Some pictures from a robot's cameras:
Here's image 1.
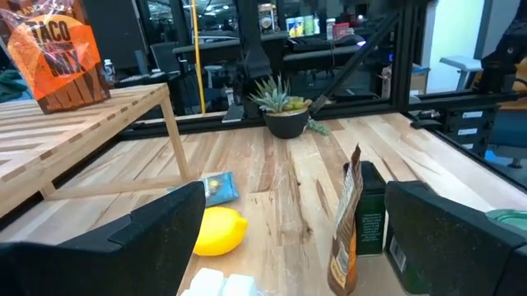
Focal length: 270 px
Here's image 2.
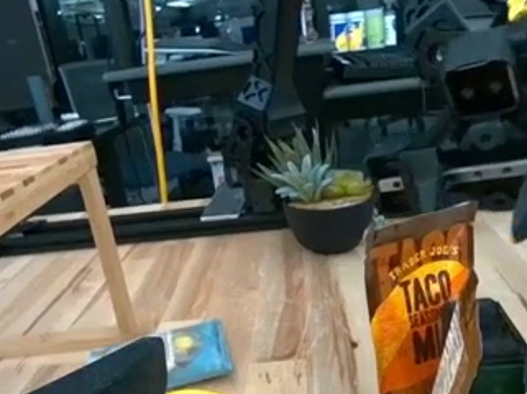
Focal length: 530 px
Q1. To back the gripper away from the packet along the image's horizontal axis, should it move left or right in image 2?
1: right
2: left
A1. 2

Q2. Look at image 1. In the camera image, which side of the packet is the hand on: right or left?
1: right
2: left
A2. 1

